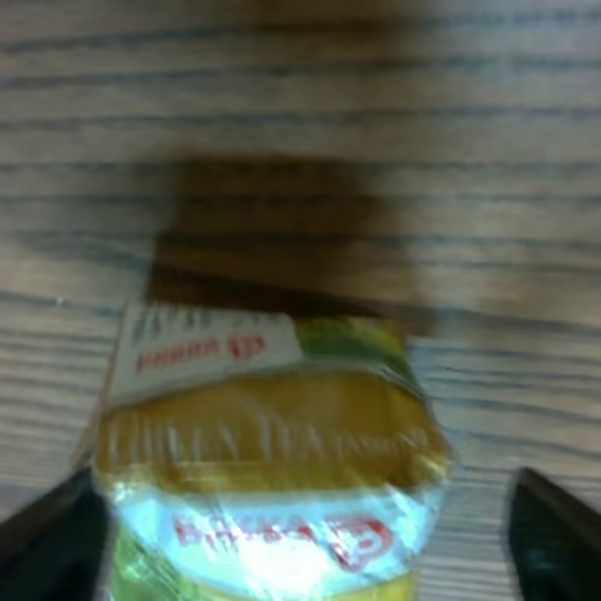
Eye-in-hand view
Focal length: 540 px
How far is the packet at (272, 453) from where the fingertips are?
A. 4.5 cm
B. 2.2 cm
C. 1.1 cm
B.
